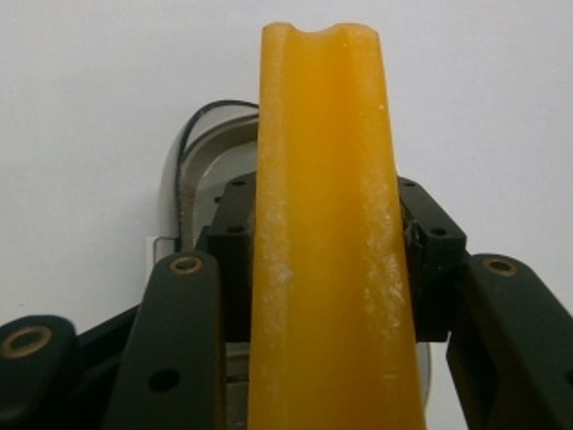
is the yellow block at 328,235 more distant from the lens than the surface at 79,99
No.
Say whether the surface at 72,142 sits closer to the lens than the surface at 276,197 does.
No.
Out of the surface at 461,180 and the surface at 317,395, which is closer in?
The surface at 317,395.
What is the depth value of the surface at 314,276? Use centimetres.
7.9 cm.
What's the distance from my viewpoint to the surface at 398,79? Use centimetres.
21.7 cm.
Roughly how far is the yellow block at 328,235 from the surface at 314,276 in the actual scene? Use centimetres.
0.9 cm.
need distance the surface at 398,79 to the surface at 317,395
Use centimetres.
19.0 cm.
